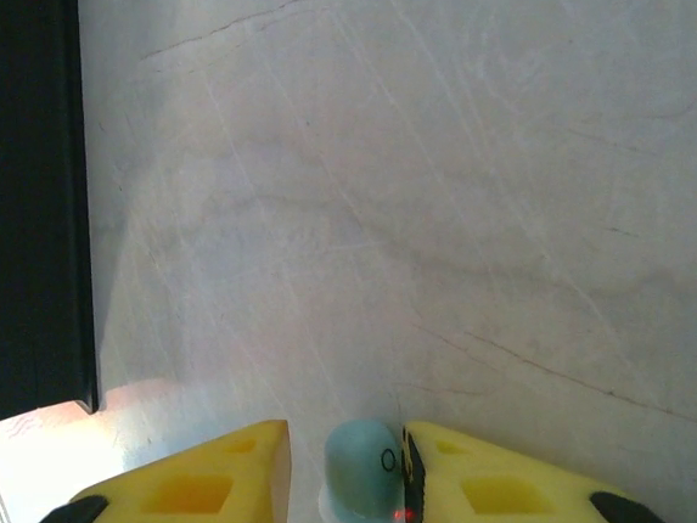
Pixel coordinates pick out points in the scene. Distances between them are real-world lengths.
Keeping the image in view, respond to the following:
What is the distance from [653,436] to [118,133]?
179 millimetres

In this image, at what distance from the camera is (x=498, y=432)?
0.083m

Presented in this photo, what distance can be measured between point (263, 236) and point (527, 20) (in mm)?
75

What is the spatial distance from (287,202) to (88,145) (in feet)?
0.405

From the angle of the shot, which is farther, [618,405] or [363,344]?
[363,344]

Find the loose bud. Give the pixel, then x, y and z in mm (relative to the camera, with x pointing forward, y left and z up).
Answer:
(363, 483), at (86, -3, -40)

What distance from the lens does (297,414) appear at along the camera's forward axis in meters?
0.119

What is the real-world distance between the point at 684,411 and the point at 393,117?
0.218 ft

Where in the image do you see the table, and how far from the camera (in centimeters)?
[442,191], 8.7 centimeters

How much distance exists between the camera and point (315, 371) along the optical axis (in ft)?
0.372

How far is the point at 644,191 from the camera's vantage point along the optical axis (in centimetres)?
6.6

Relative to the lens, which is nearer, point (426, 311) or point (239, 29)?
point (426, 311)

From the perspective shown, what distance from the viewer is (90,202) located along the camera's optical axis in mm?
194

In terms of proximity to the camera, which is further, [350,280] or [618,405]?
[350,280]

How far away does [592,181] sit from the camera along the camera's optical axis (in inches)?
2.75

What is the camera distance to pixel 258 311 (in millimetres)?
126

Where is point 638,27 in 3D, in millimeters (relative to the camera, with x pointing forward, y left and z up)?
(65, -39, 31)

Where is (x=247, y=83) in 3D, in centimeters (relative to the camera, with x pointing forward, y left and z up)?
(12.0, 2.6, 4.5)

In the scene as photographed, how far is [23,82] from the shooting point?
175 mm
